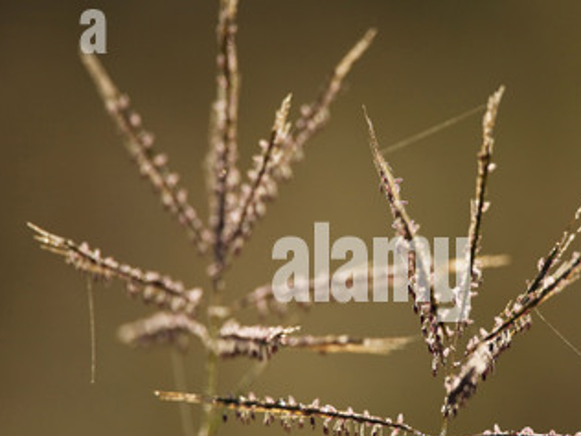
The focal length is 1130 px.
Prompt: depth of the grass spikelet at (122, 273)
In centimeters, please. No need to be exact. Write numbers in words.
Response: fifteen centimetres

